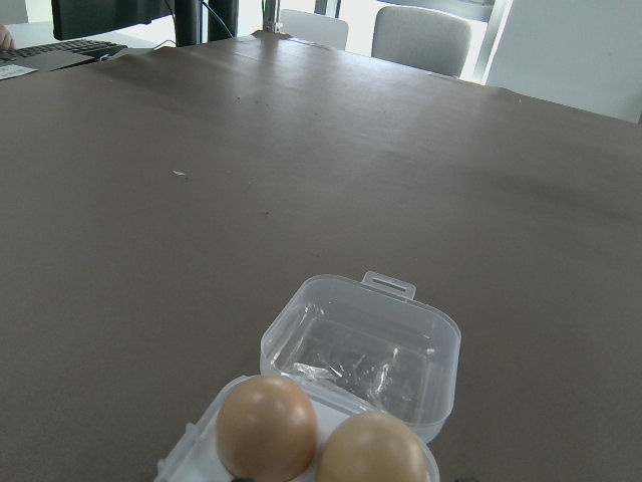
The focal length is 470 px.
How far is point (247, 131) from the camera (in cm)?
58.3
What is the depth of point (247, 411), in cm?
17.9
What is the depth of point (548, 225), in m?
0.487
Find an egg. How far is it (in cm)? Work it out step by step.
Position in the image: (266, 421)
Endpoints: (215, 428), (316, 428)
Apparent size = 316 - 215 = 101 px
Physical size ≈ 4.1 cm
Depth = focal length × physical size / apparent size = 470 × 4.1 / 101 = 19.1 cm
